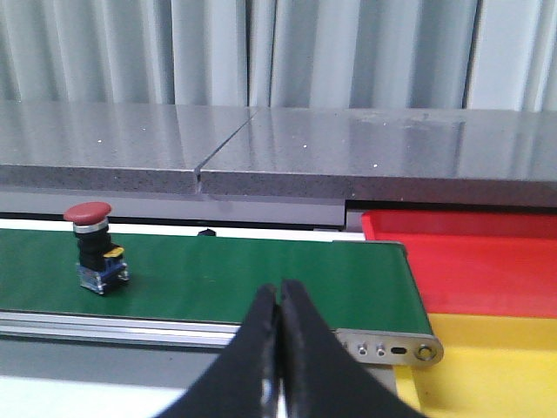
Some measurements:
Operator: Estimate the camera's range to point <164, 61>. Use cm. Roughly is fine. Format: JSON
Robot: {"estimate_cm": 123}
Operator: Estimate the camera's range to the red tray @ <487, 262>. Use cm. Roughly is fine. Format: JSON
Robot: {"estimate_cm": 55}
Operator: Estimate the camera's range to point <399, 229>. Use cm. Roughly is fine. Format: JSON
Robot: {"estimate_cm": 63}
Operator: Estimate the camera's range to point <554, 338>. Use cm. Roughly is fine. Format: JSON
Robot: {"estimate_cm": 40}
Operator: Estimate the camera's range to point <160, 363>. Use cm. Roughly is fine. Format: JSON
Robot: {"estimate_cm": 40}
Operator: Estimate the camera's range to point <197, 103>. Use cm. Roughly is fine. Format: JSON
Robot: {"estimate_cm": 127}
